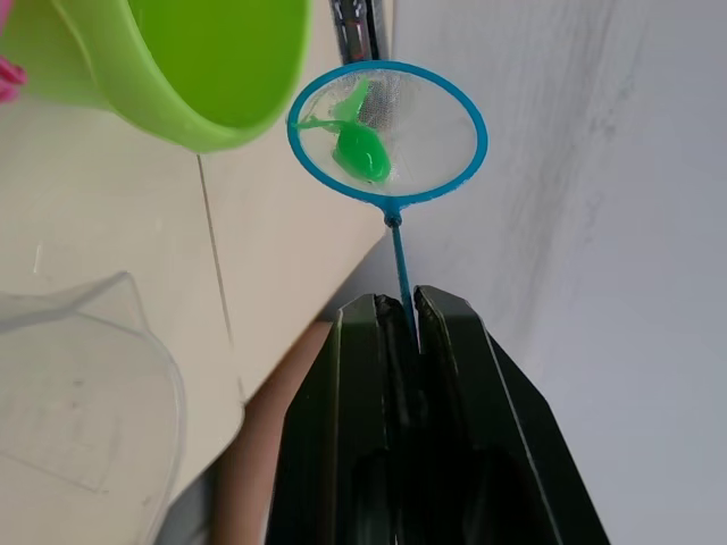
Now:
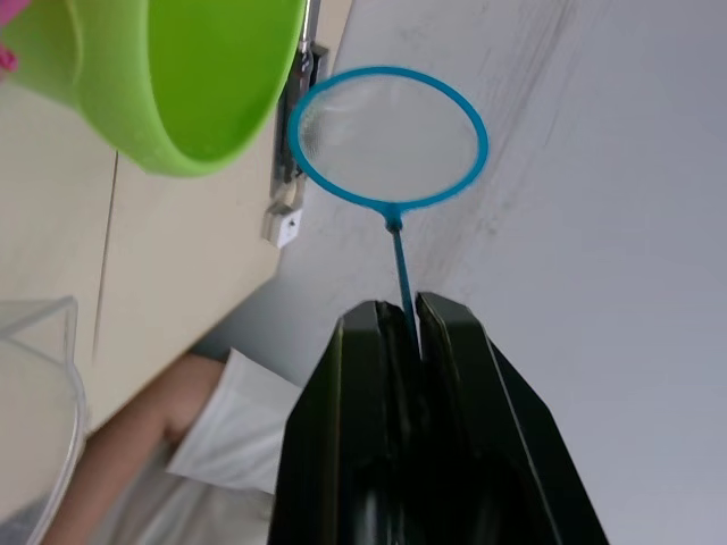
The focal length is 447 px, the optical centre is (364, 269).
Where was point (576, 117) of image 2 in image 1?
out of view
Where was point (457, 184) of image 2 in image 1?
moved
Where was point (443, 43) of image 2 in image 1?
out of view
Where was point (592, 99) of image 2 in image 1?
out of view
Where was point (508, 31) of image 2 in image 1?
out of view
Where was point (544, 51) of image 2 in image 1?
out of view
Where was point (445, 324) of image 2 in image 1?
on the gripper
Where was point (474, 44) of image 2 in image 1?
out of view
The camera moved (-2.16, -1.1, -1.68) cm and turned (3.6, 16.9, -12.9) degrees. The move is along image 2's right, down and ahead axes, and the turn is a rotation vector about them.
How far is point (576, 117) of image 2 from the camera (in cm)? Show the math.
Match in image 1: out of view, so can't triangulate
Depth ≈ 51.8 cm
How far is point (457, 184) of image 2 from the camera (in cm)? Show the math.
Match in image 1: it moved, so can't triangulate
Depth ≈ 17.0 cm
